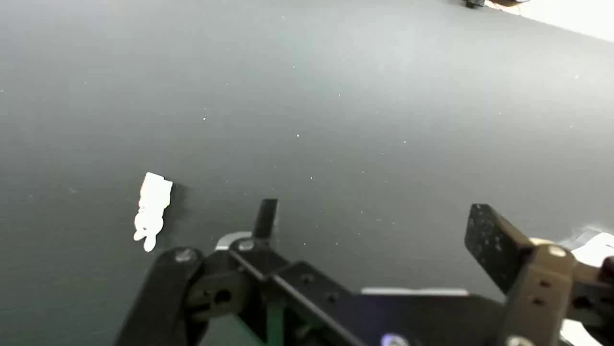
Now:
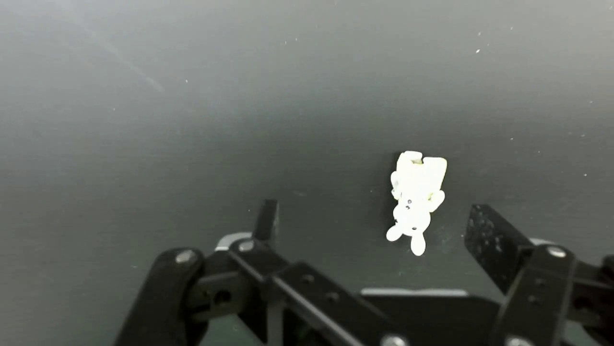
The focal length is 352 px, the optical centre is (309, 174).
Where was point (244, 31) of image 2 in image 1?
[46, 69]
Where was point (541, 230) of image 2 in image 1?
hidden
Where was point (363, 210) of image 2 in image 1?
[119, 213]
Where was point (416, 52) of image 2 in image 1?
[162, 110]
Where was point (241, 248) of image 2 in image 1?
on the gripper
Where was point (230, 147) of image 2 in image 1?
[21, 145]
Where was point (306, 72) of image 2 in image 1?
[86, 105]
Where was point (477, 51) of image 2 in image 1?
[202, 118]
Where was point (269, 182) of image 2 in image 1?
[47, 178]
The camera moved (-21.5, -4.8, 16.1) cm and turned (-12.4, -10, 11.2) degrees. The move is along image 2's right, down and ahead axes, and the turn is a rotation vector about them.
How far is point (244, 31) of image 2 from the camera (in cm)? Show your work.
Same point in image 1: (46, 69)
Lens distortion: small
With the camera's turn undone = (46, 69) rotated by (12.4, 10, -11.2) degrees = (96, 44)
Shift in x = 96 - 244 = -148 px
Pixels from centre = 96 - 309 = -213 px
Depth = (focal length * move right - pixels from centre * move ahead) / shift = (352 * (-21.5) - (-213) * 16.1) / (-148) = (-7568 - (-3429.3)) / (-148) = -4138.7 / (-148) = 28.0 cm
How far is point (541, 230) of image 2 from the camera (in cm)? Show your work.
Same point in image 1: hidden, so can't triangulate
Depth by eye: about 35.0 cm
